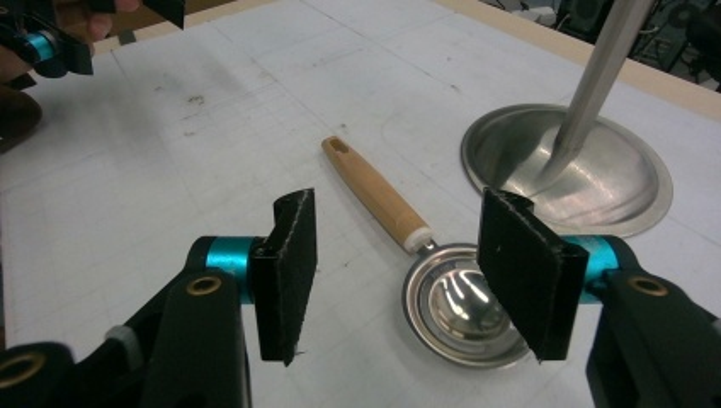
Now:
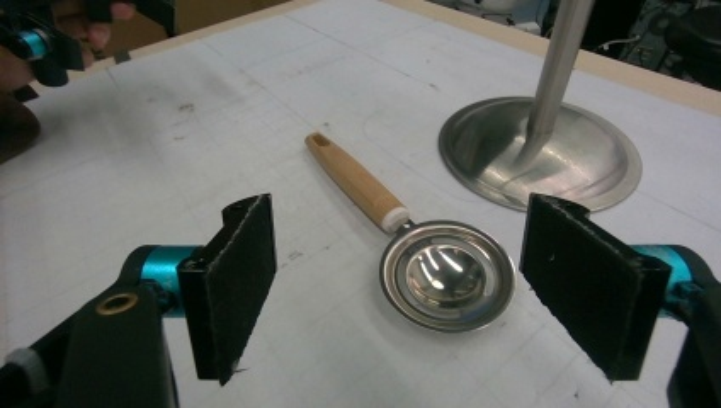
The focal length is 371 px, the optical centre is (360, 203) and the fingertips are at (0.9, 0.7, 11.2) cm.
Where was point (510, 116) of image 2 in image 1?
[533, 125]
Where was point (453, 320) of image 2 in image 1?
[477, 354]
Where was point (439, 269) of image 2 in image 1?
[464, 297]
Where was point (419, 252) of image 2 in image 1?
[442, 276]
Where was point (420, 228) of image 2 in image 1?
[444, 250]
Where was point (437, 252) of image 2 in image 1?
[462, 278]
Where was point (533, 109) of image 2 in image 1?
[564, 122]
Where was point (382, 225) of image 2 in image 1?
[404, 245]
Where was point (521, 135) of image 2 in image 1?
[544, 147]
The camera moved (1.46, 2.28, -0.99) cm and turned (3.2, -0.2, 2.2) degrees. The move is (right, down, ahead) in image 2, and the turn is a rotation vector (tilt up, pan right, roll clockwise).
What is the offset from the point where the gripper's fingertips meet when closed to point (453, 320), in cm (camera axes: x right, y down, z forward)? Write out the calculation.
In image 1: (477, 354)
Lens distortion: small
Corrected for the turn = (477, 354) rotated by (-3.2, 0.2, -2.2) degrees = (488, 374)
Parallax in y = 374 - 320 = 54 px
Pixels from centre = 374 - 203 = 171 px
Depth = (focal length * move down - pixels from centre * move ahead) / parallax = (371 * 2.28 - 171 * (-0.99)) / 54 = (845.88 - (-169.29)) / 54 = 1015.17 / 54 = 18.8 cm
Right of the camera = (x - centre x) * depth / focal length = (453 - 360) * 18.8 / 371 = 4.7 cm
Down from the camera = (y - centre y) * depth / focal length = (320 - 203) * 18.8 / 371 = 5.9 cm
From the fingertips = (right, down, depth) - fingertips = (4.7, 5.9, 18.8) - (0.9, 0.7, 11.2) = (3.8, 5.2, 7.6) cm
Is that point where the fingertips would close? no
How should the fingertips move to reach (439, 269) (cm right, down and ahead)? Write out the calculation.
In image 1: (464, 297)
Lens distortion: small
Corrected for the turn = (464, 297) rotated by (-3.2, 0.2, -2.2) degrees = (471, 315)
Parallax in y = 315 - 269 = 46 px
Pixels from centre = 315 - 203 = 112 px
Depth = (focal length * move down - pixels from centre * move ahead) / parallax = (371 * 2.28 - 112 * (-0.99)) / 46 = (845.88 - (-110.88)) / 46 = 956.76 / 46 = 20.8 cm
Right of the camera = (x - centre x) * depth / focal length = (439 - 360) * 20.8 / 371 = 4.4 cm
Down from the camera = (y - centre y) * depth / focal length = (269 - 203) * 20.8 / 371 = 3.7 cm
From the fingertips = (right, down, depth) - fingertips = (4.4, 3.7, 20.8) - (0.9, 0.7, 11.2) = (3.5, 3.0, 9.6) cm
Is that point where the fingertips would close? no
